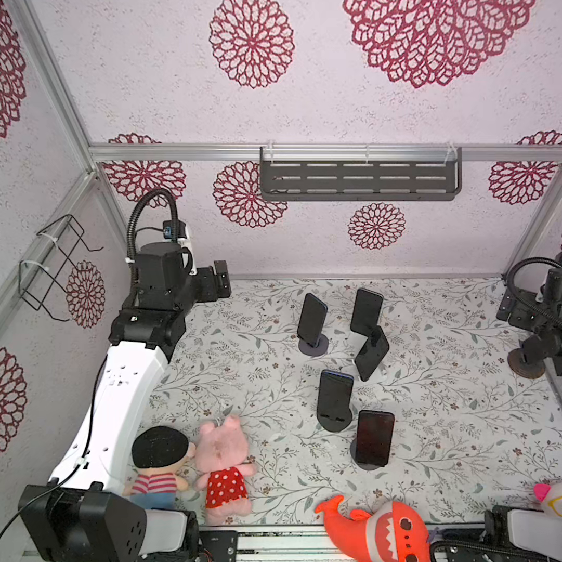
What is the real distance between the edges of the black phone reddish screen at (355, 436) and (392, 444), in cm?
7.9
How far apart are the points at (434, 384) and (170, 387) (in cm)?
67.9
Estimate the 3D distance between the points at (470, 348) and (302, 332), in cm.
46.9
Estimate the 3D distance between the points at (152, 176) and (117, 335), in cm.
65.8
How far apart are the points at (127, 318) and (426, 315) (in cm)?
86.1
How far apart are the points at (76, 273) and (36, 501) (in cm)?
68.7
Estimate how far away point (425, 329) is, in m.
1.111
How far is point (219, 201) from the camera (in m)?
1.076
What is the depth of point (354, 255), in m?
1.235
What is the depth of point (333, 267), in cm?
126.9
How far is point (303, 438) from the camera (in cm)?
90.6
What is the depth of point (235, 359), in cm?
104.6
